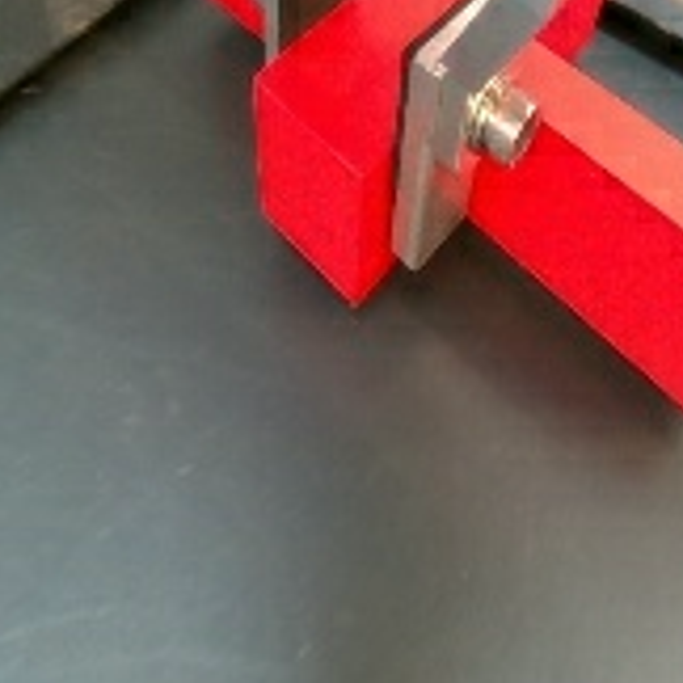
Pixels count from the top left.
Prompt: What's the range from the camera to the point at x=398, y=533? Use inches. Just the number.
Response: 5.0

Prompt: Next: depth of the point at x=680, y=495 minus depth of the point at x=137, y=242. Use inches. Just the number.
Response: -0.9

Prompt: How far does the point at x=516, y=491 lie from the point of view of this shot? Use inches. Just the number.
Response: 5.2

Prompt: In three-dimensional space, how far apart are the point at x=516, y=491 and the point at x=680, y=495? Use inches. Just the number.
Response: 1.3

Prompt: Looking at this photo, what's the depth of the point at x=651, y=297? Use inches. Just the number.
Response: 5.6

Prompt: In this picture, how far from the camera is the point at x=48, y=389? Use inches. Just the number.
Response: 5.4

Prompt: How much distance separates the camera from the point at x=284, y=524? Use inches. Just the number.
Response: 5.0

